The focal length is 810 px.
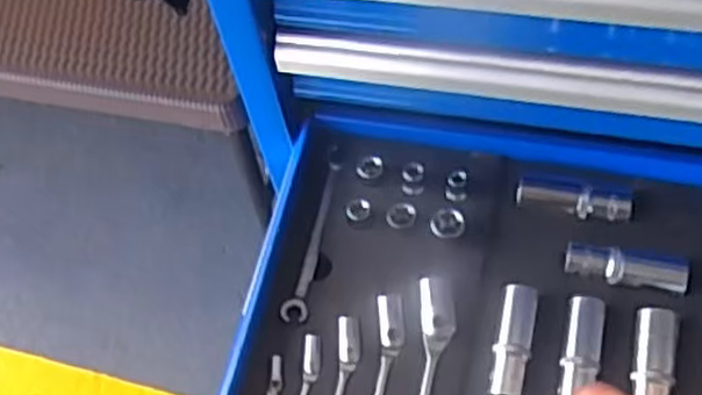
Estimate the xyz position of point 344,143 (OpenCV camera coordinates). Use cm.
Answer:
(-0.5, -4.1, 62.8)

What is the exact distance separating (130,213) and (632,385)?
934mm

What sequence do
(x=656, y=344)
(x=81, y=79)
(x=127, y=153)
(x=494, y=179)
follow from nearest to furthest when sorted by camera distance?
(x=656, y=344), (x=494, y=179), (x=81, y=79), (x=127, y=153)

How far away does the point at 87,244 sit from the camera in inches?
49.63

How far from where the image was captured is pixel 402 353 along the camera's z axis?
541 mm

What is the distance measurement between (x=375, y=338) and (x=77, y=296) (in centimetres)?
79.9

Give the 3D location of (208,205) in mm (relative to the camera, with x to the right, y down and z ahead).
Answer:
(-223, 13, 1253)

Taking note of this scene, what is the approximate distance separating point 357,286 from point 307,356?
61 mm

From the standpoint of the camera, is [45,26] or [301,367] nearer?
[301,367]

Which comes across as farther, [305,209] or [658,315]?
[305,209]

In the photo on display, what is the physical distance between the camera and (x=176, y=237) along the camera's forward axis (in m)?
1.239

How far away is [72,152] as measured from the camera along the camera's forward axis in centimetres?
134.9

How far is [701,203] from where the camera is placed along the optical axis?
22.59 inches

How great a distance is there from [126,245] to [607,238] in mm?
862

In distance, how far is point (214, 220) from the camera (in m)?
1.240

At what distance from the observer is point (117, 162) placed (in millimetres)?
1324

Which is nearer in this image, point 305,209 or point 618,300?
point 618,300

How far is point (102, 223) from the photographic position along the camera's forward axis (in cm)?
127.6

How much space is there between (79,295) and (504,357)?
86.1 cm

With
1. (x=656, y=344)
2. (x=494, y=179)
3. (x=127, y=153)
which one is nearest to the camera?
(x=656, y=344)

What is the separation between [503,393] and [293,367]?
0.140 metres

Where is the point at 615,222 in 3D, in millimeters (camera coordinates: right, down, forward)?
(184, 18, 574)

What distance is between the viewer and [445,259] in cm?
56.4
